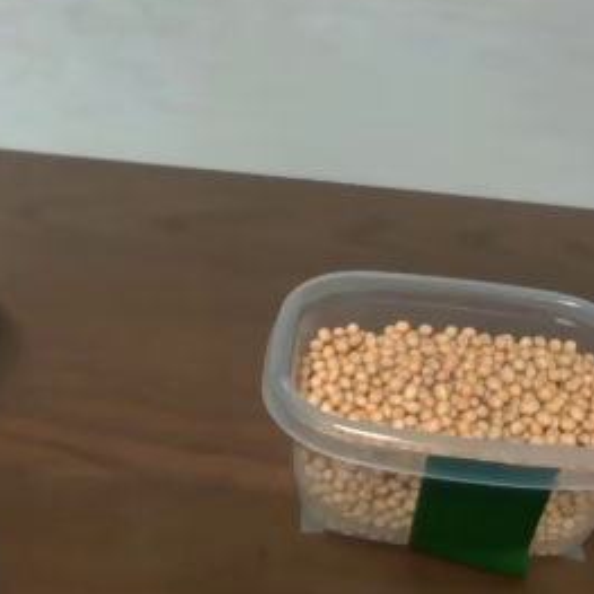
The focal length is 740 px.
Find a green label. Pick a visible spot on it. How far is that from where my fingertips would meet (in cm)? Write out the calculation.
Where the fingertips would meet: pixel (332, 565), depth ≈ 9.5 cm
Green label: pixel (484, 513), depth ≈ 27.3 cm
Ahead = object depth − fingertip depth = 27.3 − 9.5 = 17.8 cm
Right of the fingertips ≈ 5.6 cm
Down from the fingertips ≈ 4.6 cm
Total distance = √(ahead² + right² + down²) = √(17.8² + 5.6² + 4.6²) = 19.2 cm
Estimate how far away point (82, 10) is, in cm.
55.5
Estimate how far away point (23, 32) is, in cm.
56.4
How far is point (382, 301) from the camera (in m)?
0.34
